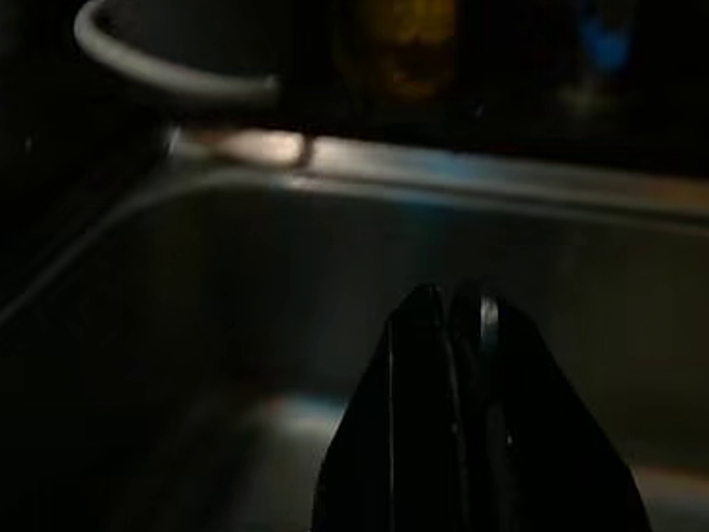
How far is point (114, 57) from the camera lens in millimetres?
416

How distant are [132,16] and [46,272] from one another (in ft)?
0.496

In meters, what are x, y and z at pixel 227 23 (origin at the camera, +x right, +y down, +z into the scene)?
(-0.071, -0.136, 0.425)

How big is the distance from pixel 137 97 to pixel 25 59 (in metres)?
0.125

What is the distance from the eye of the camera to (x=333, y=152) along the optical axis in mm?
448

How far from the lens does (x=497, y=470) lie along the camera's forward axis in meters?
0.074

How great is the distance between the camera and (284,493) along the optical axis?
0.487 m

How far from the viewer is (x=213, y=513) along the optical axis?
477 mm

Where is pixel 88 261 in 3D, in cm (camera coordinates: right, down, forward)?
(-13.8, -0.3, 40.7)

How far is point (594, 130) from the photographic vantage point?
420 mm

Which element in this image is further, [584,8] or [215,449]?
[215,449]

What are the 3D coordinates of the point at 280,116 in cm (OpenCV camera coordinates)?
(-4.4, -8.9, 45.7)

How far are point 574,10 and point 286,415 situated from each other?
1.034 feet

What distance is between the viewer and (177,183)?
446 millimetres

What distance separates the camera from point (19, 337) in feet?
1.205

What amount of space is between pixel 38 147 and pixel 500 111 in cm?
26.1

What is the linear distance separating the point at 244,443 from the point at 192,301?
0.344ft

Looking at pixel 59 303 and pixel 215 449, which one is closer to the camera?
pixel 59 303

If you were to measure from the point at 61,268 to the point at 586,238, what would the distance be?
272mm

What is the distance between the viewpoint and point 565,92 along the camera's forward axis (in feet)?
1.470
